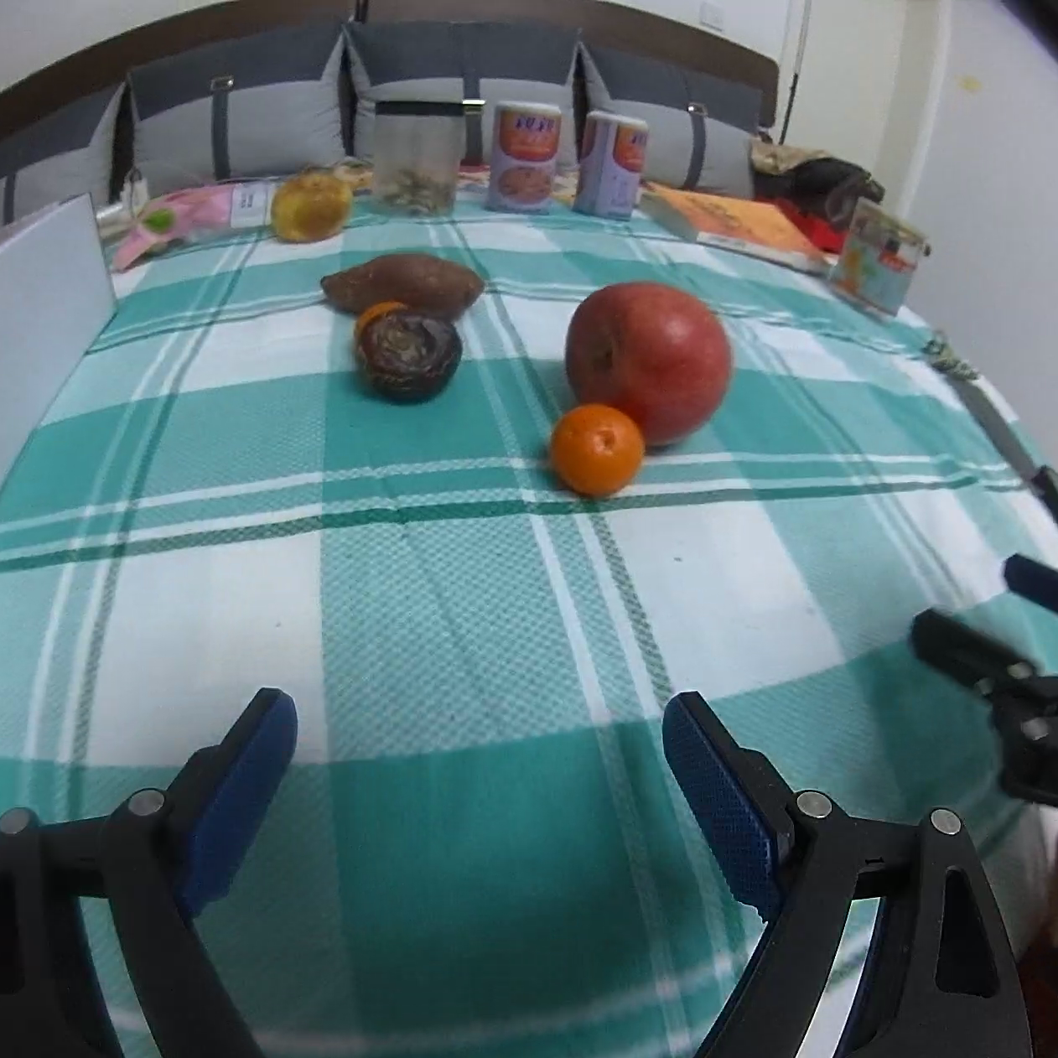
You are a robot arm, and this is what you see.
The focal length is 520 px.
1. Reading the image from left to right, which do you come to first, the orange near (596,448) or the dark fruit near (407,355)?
the dark fruit
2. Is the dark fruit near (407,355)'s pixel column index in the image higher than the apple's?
no
